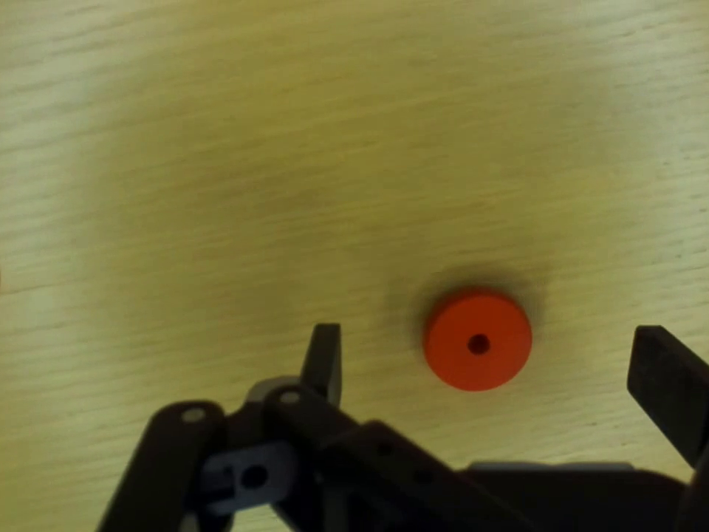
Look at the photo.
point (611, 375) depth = 19.4 centimetres
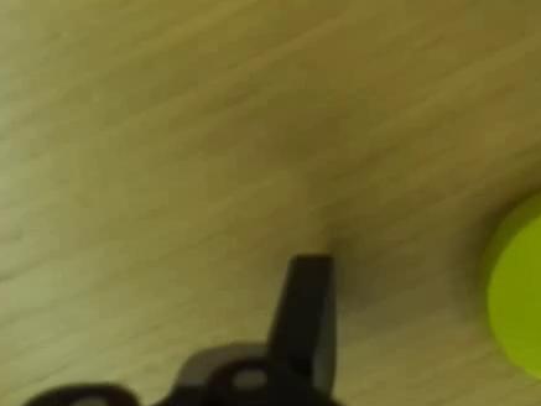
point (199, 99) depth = 16.0 centimetres
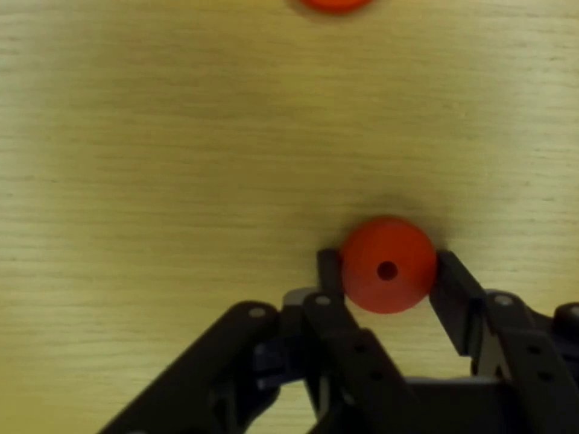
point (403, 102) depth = 15.1 centimetres
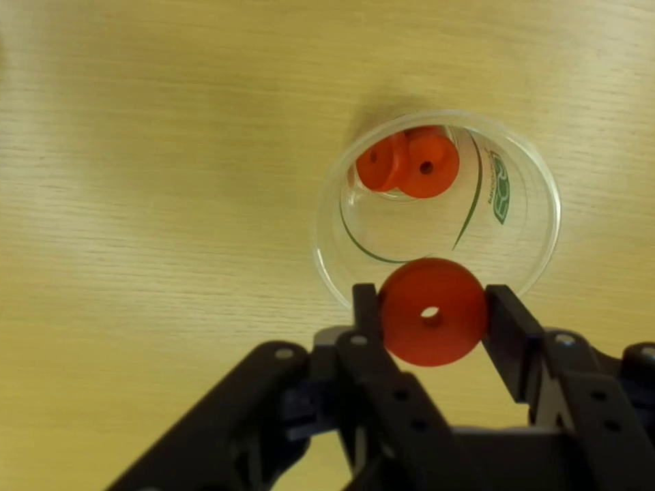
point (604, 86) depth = 26.8 centimetres
